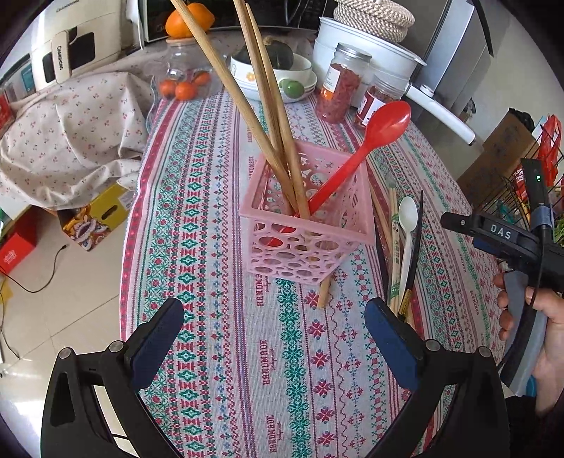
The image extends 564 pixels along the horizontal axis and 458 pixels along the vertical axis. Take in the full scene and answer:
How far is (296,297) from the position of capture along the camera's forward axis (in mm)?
191

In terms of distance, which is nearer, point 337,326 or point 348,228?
point 348,228

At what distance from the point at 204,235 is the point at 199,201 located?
0.04 m

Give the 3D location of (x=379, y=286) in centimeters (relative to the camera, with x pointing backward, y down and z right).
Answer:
(-20.7, 5.1, 10.9)

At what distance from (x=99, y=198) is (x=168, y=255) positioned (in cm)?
40.4

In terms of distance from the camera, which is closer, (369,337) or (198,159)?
(369,337)

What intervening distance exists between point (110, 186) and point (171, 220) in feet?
1.24

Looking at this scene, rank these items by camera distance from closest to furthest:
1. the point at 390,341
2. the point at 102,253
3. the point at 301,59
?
the point at 390,341 < the point at 301,59 < the point at 102,253

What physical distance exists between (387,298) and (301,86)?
306mm

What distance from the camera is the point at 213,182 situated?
0.23m

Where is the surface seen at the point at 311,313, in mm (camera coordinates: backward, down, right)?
(-186, 68, 32)

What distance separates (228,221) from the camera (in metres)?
0.22

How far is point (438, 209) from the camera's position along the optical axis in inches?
11.19

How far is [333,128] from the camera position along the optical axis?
0.33m

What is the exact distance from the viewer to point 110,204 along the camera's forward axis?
1.428 ft

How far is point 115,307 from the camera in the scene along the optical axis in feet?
1.37

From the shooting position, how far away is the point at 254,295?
187mm

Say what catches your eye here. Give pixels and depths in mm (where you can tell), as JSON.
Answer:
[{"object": "patterned tablecloth", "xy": [219, 197], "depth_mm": 229}, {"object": "red spoon", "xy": [360, 159], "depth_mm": 140}, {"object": "green squash", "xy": [271, 56]}]
